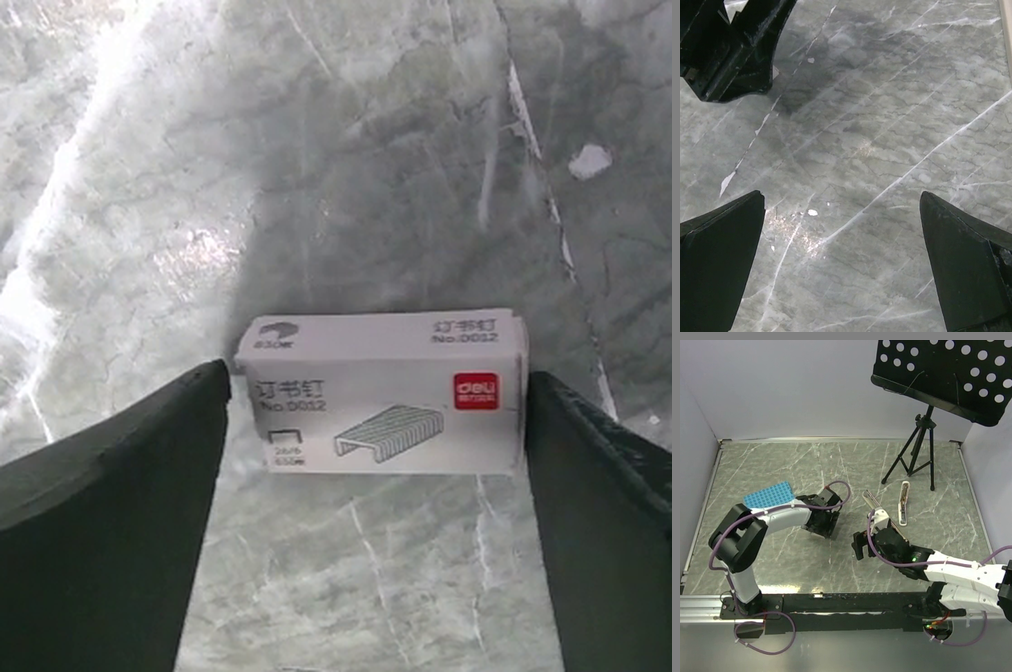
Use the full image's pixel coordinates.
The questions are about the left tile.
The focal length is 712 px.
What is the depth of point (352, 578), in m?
0.187
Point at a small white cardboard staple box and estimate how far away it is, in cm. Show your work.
Pixel: (380, 340)
Edges: (249, 392), (526, 392)
Span in pixels = 526 − 249 = 277 px
True span ≈ 5.3 cm
Depth = focal length × true span / span in pixels = 712 × 5.3 / 277 = 13.6 cm
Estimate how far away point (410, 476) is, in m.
0.168
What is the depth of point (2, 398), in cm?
16.6
